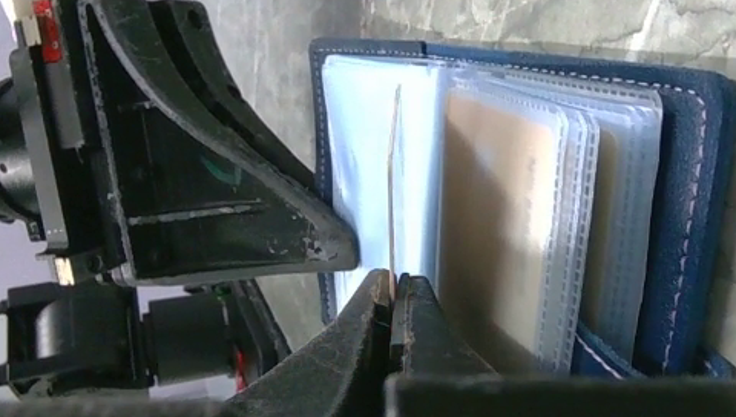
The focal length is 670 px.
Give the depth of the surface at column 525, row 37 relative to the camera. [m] Roughly 0.142 m.
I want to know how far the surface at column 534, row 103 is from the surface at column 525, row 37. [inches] Straight line: 1.1 in.
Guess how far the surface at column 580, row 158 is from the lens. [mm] 108 mm, roughly.
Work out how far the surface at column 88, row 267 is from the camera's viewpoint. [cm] The surface at column 88, row 267 sits about 23.6 cm away.
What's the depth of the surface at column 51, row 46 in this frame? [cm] Roughly 22.7 cm from the viewpoint.
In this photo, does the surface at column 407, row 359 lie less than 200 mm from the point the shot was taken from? yep
